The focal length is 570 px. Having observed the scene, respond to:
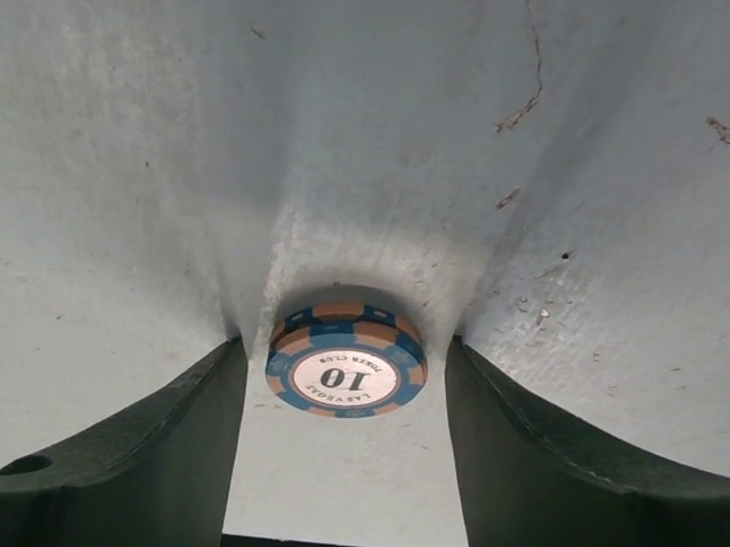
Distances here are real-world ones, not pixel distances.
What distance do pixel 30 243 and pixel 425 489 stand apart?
164mm

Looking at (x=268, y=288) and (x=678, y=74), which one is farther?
(x=268, y=288)

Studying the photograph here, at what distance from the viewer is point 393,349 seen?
134mm

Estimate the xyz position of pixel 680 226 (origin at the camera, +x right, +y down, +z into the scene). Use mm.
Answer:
(64, -9, 117)

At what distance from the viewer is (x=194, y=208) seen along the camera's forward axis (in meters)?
0.114

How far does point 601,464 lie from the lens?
0.073m

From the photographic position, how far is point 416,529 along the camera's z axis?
0.828 ft

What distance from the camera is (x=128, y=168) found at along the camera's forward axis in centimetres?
10.7

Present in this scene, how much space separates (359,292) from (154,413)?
0.056 metres

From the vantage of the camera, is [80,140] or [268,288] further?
[268,288]

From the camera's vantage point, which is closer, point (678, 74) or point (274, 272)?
point (678, 74)

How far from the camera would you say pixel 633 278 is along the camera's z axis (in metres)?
0.129

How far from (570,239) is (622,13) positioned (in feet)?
0.154

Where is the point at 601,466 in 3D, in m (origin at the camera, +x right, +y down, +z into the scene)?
(0.030, 0.025, 0.072)

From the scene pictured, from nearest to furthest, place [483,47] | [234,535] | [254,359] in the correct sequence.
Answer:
[483,47] → [254,359] → [234,535]

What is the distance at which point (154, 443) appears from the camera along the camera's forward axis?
3.15 inches

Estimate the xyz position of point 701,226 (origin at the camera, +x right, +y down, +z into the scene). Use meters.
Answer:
(0.068, -0.009, 0.117)

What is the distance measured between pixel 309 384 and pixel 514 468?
0.216ft

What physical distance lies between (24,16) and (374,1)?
5.3 cm

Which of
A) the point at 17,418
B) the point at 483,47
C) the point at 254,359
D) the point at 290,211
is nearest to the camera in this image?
the point at 483,47

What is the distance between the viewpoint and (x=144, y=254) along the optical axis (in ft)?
0.406

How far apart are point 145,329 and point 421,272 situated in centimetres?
7.3

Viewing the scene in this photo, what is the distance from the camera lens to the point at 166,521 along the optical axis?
80 millimetres
